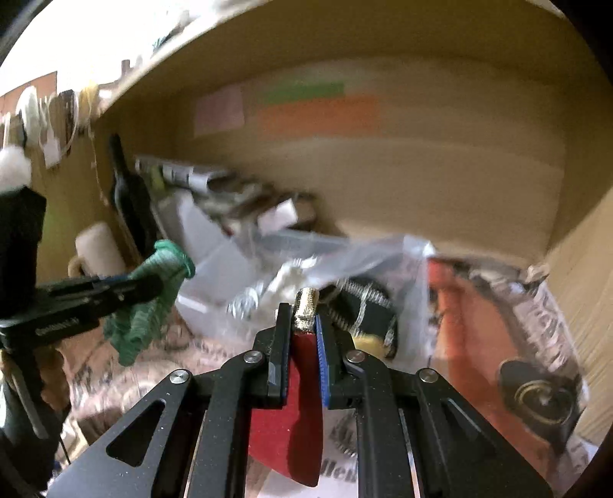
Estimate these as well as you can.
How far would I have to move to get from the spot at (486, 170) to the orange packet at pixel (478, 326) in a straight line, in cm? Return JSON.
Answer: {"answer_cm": 21.6}
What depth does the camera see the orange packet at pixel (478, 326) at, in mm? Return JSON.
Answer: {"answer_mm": 232}
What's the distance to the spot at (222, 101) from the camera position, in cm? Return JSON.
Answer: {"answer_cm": 37.3}
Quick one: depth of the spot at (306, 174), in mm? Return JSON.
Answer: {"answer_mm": 389}
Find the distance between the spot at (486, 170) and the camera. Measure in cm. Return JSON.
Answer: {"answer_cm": 24.4}
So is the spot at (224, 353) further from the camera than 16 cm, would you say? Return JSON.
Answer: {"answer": true}
